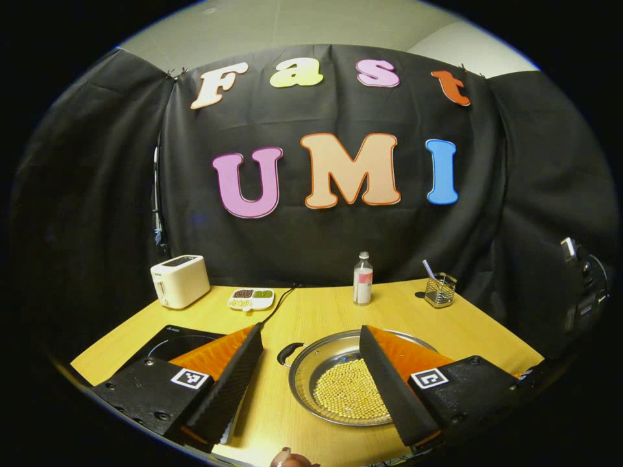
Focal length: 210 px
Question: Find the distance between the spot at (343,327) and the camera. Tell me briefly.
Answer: Close to 48.3 centimeters.

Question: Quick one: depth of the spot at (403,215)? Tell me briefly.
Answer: About 69.3 centimeters from the camera.

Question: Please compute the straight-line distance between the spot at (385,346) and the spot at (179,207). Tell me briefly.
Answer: It comes to 92.3 centimeters.

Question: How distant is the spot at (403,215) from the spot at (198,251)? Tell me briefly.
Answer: Around 83.6 centimeters, point to point.

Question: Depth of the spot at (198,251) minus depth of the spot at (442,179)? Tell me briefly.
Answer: Depth difference is 15.7 centimeters.

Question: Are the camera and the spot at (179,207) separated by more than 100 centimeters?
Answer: Nope

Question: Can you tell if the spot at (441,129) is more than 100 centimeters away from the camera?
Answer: Nope

